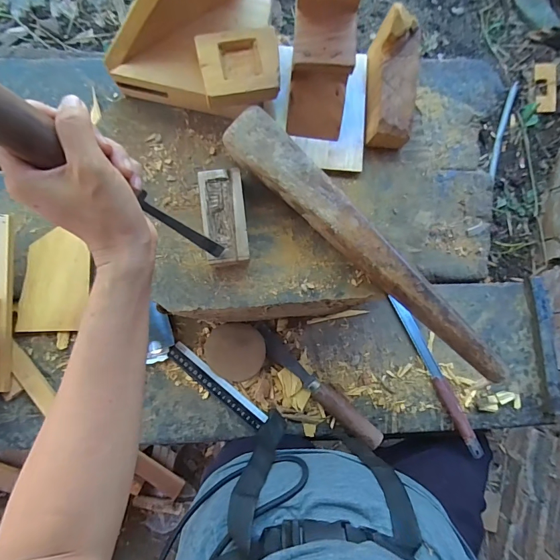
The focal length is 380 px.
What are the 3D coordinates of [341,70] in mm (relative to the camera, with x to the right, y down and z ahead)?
(65, -223, 400)

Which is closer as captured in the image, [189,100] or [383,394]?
[189,100]

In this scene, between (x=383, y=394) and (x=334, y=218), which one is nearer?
(x=334, y=218)

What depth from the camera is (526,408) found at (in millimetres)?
627

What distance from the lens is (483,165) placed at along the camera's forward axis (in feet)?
4.377

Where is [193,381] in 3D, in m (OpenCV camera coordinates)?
(-0.138, 0.162, 0.604)

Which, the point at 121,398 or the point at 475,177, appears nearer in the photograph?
the point at 121,398

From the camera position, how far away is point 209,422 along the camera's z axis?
0.597 metres

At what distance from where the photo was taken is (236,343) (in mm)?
599

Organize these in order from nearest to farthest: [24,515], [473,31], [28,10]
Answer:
[24,515] → [28,10] → [473,31]

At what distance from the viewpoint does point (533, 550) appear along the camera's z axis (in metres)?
1.025

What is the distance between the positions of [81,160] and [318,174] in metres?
0.240

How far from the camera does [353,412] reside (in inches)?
22.80

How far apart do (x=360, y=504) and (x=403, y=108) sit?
411mm

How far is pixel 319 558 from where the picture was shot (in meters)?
0.262

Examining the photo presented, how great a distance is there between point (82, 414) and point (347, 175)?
37.0 cm

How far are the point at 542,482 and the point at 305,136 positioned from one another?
3.879ft

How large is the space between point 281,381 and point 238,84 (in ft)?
1.394

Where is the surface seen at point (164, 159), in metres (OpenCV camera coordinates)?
(-0.136, -0.142, 0.445)

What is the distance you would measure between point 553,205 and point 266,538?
144.5cm

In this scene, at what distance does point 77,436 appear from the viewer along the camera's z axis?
0.825ft

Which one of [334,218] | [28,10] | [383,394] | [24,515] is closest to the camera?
[24,515]

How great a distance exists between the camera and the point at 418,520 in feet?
1.100
